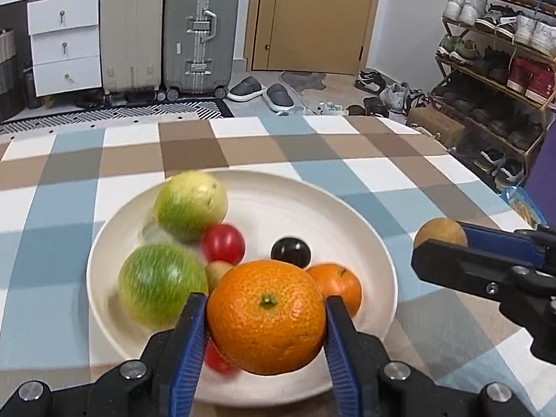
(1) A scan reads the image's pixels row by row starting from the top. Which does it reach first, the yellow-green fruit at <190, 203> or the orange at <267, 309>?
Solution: the yellow-green fruit
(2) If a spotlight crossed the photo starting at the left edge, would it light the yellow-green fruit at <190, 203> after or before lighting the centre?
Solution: before
